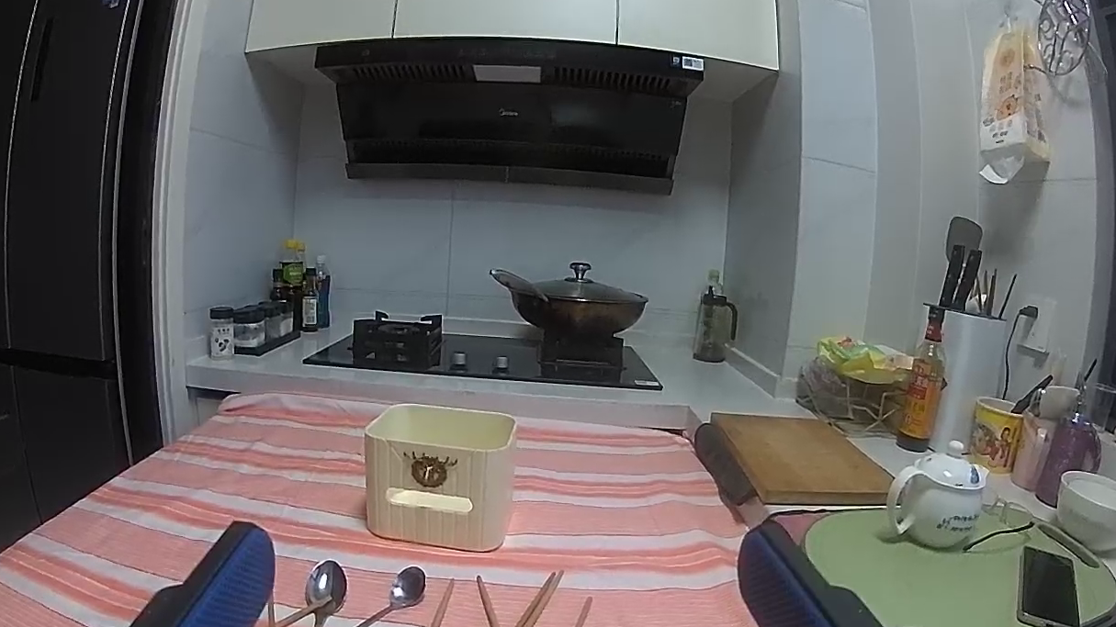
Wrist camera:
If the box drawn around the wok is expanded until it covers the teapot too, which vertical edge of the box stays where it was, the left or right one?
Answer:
Left
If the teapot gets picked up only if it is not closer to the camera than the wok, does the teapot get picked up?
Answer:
No
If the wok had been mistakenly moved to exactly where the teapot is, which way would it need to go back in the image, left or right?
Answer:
Left
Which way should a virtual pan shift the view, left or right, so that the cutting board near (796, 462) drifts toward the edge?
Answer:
Left
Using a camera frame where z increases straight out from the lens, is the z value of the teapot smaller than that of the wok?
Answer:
Yes
